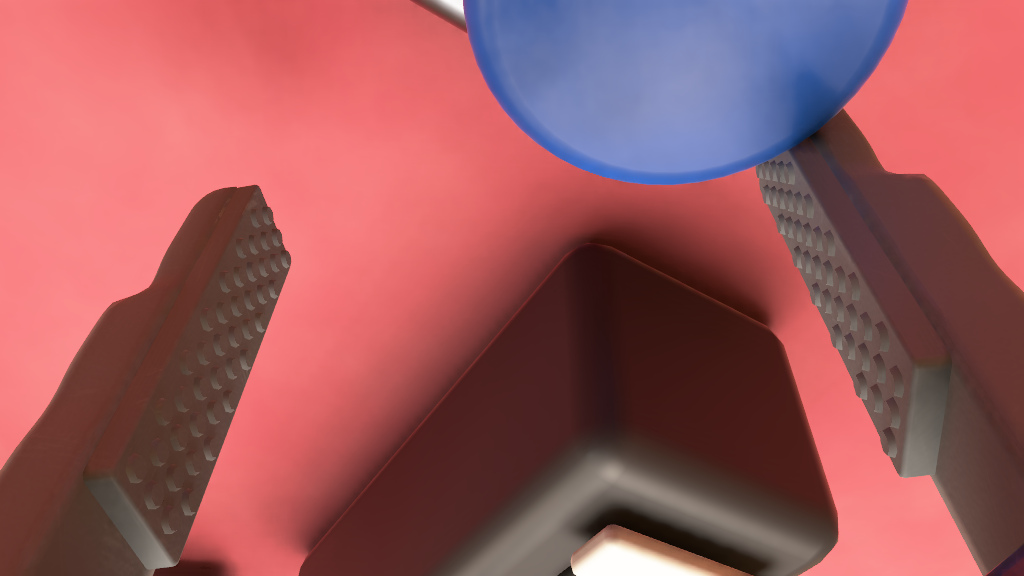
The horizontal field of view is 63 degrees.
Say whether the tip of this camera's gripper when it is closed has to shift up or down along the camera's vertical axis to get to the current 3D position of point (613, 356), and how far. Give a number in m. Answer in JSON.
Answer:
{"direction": "down", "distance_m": 0.029}

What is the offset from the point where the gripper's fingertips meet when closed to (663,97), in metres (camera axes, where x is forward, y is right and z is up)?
(-0.031, 0.019, 0.006)

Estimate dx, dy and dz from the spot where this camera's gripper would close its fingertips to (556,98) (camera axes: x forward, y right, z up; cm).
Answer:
(-3.1, 0.6, 0.6)

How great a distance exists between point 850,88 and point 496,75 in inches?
1.69

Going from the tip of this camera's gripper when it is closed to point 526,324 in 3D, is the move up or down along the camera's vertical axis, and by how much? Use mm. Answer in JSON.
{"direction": "down", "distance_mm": 25}

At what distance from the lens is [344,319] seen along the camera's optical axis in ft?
0.651

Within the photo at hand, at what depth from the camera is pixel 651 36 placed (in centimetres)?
9.8

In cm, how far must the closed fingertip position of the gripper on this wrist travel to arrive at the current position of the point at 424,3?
3.2

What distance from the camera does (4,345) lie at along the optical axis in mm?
206

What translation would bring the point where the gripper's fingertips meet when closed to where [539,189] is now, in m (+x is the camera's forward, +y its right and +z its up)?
(0.039, 0.006, 0.003)

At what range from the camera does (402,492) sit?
205mm

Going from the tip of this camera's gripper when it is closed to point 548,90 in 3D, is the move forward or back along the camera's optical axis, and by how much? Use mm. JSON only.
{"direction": "back", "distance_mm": 31}

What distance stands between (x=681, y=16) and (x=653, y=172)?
2.1 cm

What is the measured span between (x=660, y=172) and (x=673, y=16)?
0.070 feet

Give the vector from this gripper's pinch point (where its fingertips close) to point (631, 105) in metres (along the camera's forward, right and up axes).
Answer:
(-0.030, 0.015, 0.005)

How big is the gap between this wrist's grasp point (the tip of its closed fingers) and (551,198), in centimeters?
4.2

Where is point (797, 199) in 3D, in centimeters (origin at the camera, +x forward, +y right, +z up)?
(10.6, 3.6, 1.1)

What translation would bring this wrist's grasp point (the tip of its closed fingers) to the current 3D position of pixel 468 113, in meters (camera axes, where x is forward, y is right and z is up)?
(0.028, -0.008, 0.016)

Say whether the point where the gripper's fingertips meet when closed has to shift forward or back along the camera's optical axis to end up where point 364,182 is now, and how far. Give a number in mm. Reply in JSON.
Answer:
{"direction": "forward", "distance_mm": 38}

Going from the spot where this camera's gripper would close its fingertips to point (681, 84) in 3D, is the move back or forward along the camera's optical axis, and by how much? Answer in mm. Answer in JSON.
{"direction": "back", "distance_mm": 32}
